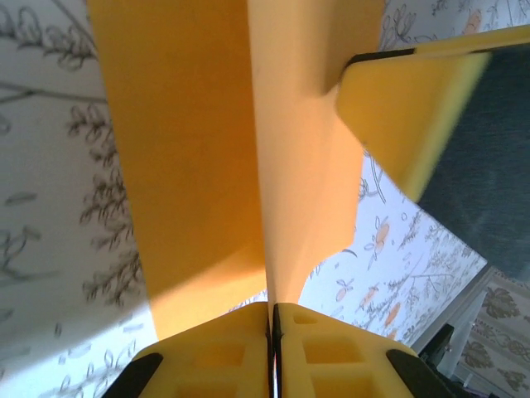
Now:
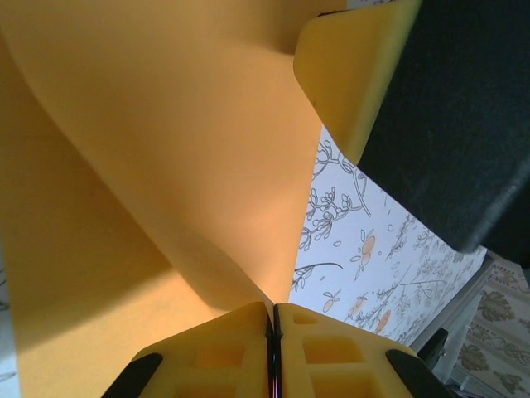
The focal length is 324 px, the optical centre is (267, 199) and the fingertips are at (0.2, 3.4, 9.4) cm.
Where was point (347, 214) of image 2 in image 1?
[363, 199]
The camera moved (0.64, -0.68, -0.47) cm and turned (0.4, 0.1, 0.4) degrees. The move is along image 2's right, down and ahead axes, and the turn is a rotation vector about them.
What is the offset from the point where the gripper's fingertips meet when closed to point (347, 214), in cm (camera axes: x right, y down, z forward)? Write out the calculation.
In image 1: (363, 199)
Lens distortion: small
With the camera's turn undone = (363, 199) rotated by (-0.4, -0.1, -0.4) degrees = (362, 201)
Shift in x = 362 − 347 = 15 px
Pixels from centre = 362 − 267 = 95 px
Depth = (focal length × move right − pixels from centre × move ahead) / shift = (324 × 0.64 − 95 × (-0.47)) / 15 = (207.36 − (-44.65)) / 15 = 252.01 / 15 = 16.8 cm
Right of the camera = (x − centre x) × depth / focal length = (347 − 267) × 16.8 / 324 = 4.1 cm
Down from the camera = (y − centre y) × depth / focal length = (214 − 199) × 16.8 / 324 = 0.8 cm
Offset = (right, down, depth) − fingertips = (4.1, 0.8, 16.8) − (0.2, 3.4, 9.4) = (3.9, -2.6, 7.4) cm
Between the fingers? no
